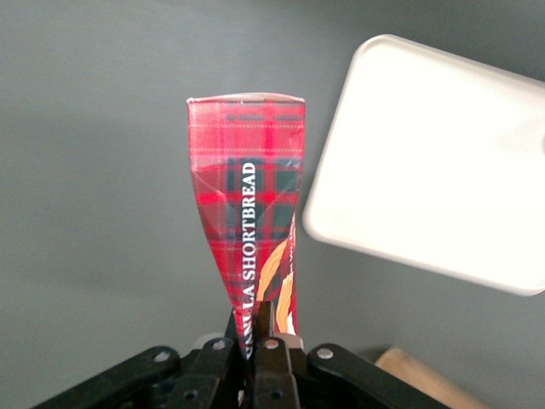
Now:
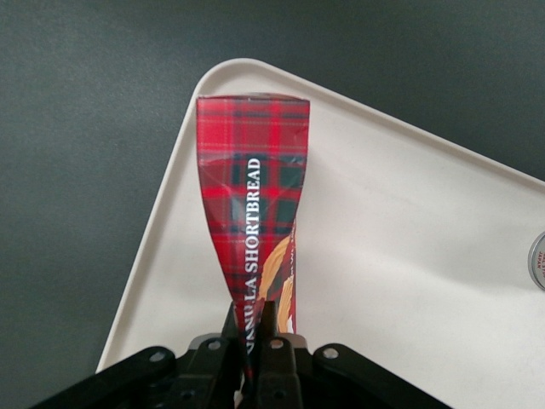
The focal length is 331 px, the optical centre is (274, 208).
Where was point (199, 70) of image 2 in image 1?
[352, 43]
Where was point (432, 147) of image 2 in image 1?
[484, 76]
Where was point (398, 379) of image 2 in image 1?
on the gripper
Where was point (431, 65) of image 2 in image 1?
[487, 24]
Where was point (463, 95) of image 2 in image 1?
[507, 41]
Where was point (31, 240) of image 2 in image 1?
hidden
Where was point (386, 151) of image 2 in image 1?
[455, 81]
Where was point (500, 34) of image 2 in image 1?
out of view
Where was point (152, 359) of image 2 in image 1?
on the gripper
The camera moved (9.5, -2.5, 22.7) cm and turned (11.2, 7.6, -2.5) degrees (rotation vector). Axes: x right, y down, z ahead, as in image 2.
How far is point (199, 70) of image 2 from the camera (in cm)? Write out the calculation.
Match in image 1: (352, 43)
Lens distortion: small
Without the rotation = (352, 43) rotated by (-11.2, -7.6, 2.5) degrees = (308, 122)
Shift in x = 308 - 199 = 109 px
Pixels from centre = 308 - 274 = 34 px
Depth = (focal length × move right - pixels from centre × move ahead) / shift = (331 × 9.5 - 34 × 22.7) / 109 = (3144.5 - 771.8) / 109 = 2372.7 / 109 = 21.8 cm
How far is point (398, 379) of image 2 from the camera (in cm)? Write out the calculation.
Match in image 1: it moves with the camera, so can't triangulate
Depth ≈ 9.5 cm
